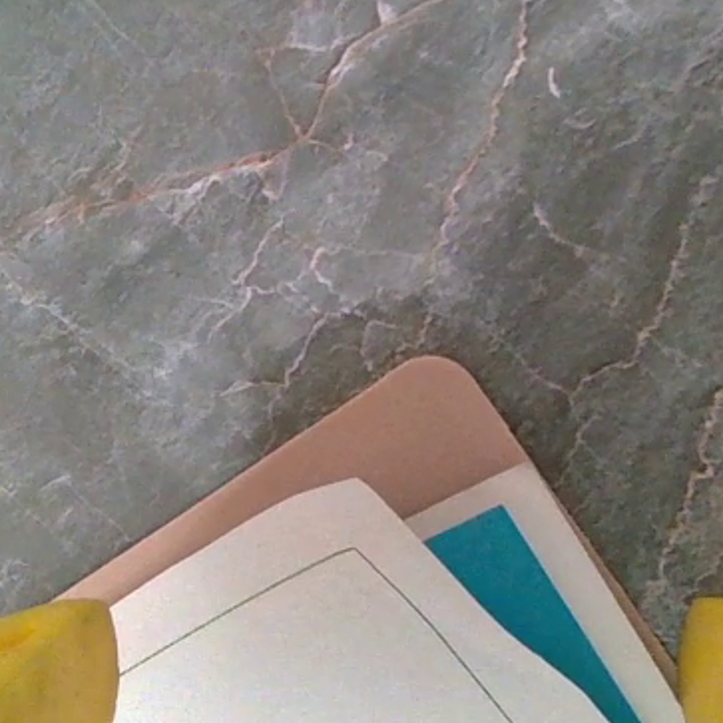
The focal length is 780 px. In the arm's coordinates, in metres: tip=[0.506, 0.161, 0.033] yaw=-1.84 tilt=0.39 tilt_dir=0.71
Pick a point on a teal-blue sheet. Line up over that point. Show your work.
Teal-blue sheet: pixel (518, 590)
Where the gripper would land: (424, 593)
Error right in the image ≈ 0.013 m
Error up in the image ≈ 0.002 m
Image right, in the arm's axes = (cos(yaw), sin(yaw)) = (cos(-1.84), sin(-1.84)) = (-0.266, -0.964)
Image up, in the arm's axes = (-sin(yaw), cos(yaw)) = (0.964, -0.266)
Move = error right × image right + error up × image up = 0.013 × (-0.266, -0.964) + 0.002 × (0.964, -0.266) = (-0.002, -0.013) m
Target = tip + move = (0.506, 0.161) + (-0.002, -0.013) = (0.504, 0.148) m
Distance to move = √((-0.002)² + (-0.013)²) = 0.013 m
Lined up before moving (within 0.02 m)? 0.013 < 0.02, so yes
